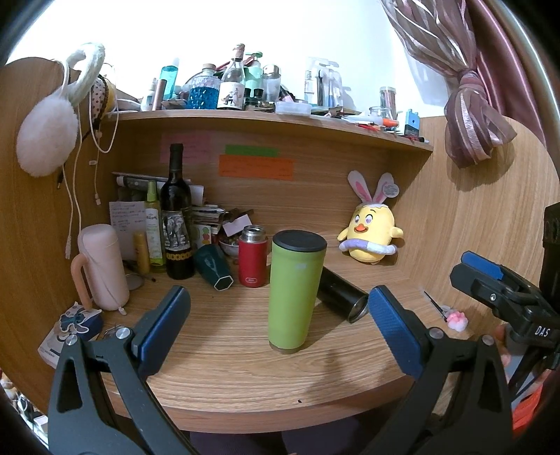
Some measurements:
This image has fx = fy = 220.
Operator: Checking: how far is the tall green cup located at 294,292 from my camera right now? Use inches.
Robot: 9.7 inches
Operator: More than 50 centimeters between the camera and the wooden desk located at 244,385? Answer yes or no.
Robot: no
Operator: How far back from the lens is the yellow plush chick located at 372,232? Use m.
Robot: 0.556 meters
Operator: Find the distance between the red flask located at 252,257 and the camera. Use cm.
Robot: 43.0 centimeters
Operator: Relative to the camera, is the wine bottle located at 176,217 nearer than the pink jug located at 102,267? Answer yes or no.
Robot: no
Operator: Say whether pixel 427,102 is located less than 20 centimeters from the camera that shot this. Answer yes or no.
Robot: no
